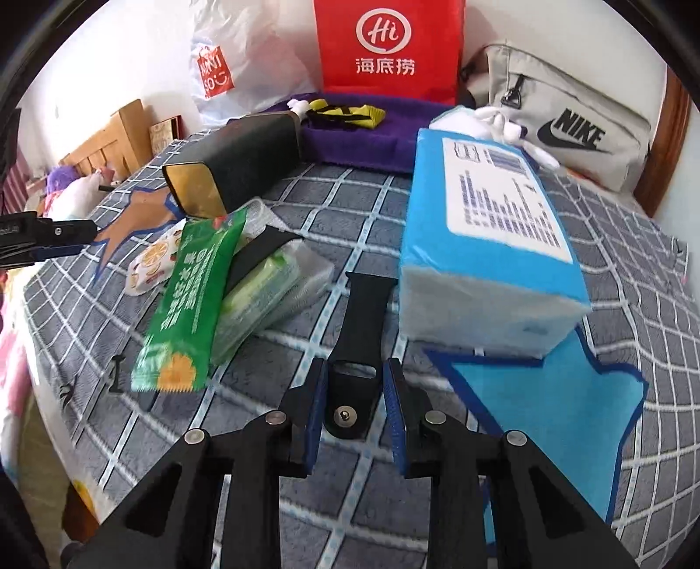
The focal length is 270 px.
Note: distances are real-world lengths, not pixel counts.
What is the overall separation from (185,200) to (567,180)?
45.5 centimetres

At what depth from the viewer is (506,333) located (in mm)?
111

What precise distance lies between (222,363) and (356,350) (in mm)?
73

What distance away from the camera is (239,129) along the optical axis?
0.192m

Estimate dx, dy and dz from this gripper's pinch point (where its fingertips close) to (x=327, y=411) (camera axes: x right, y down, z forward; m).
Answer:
(-0.013, 0.014, -0.016)

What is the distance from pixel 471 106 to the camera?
32.9 cm

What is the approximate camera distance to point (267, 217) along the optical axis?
0.628ft

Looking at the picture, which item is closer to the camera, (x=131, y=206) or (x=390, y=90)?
(x=131, y=206)

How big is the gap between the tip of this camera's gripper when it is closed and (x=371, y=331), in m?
0.022

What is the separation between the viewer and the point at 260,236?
0.153m

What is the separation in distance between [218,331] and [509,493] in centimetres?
13.1

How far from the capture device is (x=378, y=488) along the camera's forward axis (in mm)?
94

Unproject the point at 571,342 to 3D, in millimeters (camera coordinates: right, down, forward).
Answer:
(135, 27, 127)

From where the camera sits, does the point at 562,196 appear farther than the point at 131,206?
No

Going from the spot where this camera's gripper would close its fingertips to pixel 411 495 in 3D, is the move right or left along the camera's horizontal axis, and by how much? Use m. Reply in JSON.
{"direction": "right", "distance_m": 0.023}

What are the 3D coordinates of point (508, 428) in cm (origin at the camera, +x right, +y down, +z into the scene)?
(7.3, 6.2, 10.3)

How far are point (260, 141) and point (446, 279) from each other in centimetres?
19.7

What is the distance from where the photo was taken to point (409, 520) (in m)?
0.084

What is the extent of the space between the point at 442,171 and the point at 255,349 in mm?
141

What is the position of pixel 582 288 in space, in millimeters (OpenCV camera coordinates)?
(98, -4, 86)

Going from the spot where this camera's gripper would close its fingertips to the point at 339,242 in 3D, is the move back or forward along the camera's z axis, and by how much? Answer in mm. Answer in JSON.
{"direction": "forward", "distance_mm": 52}

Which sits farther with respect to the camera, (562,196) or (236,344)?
(562,196)

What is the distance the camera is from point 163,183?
277mm

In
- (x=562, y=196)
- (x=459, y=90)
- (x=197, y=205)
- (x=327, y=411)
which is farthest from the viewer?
(x=459, y=90)

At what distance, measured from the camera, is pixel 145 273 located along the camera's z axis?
0.163 m

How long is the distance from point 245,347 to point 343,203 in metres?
0.137

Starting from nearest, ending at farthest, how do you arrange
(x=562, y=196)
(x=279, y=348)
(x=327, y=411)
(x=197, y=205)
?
(x=327, y=411) → (x=279, y=348) → (x=197, y=205) → (x=562, y=196)
